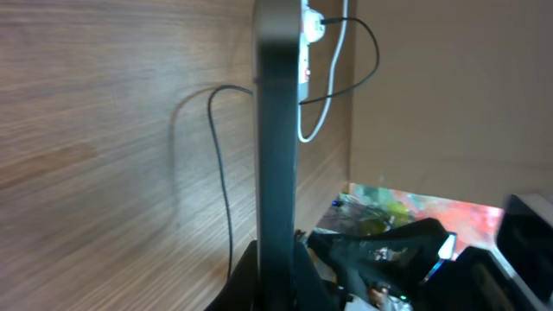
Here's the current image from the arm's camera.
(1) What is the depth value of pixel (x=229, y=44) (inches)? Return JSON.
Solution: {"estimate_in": 14.6}
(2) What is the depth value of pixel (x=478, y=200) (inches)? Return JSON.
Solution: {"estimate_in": 31.2}
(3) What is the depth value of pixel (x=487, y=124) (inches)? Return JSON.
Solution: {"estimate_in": 28.0}
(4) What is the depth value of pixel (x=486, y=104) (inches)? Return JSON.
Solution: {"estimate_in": 27.4}
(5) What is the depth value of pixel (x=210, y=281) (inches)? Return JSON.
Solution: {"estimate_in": 16.3}
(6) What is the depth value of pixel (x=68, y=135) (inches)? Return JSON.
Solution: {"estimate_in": 8.9}
